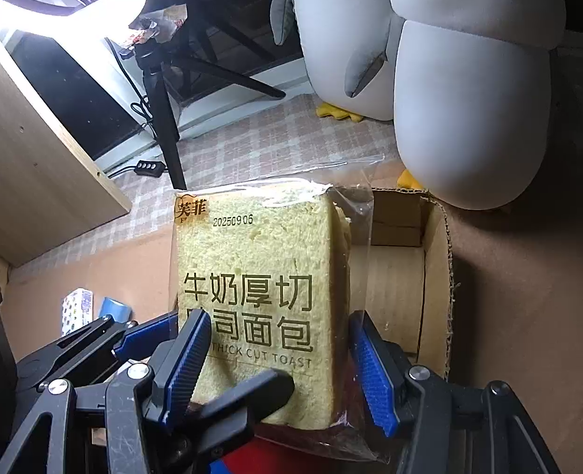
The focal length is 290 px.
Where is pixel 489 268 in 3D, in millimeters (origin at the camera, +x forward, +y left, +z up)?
(169, -140, -22)

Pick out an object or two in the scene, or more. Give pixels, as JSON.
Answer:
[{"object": "tripod", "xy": [164, 105]}, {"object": "tissue pack", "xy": [75, 305]}, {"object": "open cardboard box", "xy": [436, 272]}]

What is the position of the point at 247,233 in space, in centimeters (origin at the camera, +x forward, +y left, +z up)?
(11.2, 1.7, 0.1)

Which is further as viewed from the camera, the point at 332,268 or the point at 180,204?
the point at 180,204

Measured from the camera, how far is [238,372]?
10.8 cm

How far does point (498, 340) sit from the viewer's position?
14.7cm

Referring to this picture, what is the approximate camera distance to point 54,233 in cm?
36.6

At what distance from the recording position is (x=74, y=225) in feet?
1.182

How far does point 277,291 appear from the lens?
10.4cm

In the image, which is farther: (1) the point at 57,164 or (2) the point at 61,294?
(2) the point at 61,294

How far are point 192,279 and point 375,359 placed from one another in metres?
0.083

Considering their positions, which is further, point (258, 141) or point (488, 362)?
point (258, 141)

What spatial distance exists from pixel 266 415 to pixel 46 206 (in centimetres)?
44.3

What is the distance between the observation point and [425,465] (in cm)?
4.2

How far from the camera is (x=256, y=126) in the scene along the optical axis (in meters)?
0.324

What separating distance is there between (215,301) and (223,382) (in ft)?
0.117

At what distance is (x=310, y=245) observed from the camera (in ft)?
0.331

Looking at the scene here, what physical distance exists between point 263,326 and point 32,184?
41.9 cm
